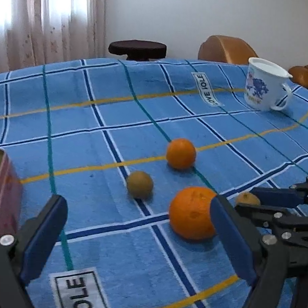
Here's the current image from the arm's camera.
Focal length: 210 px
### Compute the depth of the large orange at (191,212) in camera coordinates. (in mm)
152 millimeters.

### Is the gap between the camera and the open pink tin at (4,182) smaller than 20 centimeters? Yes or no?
Yes.

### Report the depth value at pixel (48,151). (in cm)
23.4 centimeters.

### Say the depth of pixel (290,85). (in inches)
17.0 inches.

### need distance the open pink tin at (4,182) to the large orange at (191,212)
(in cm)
15.7 centimeters.

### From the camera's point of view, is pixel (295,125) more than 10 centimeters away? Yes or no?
Yes.

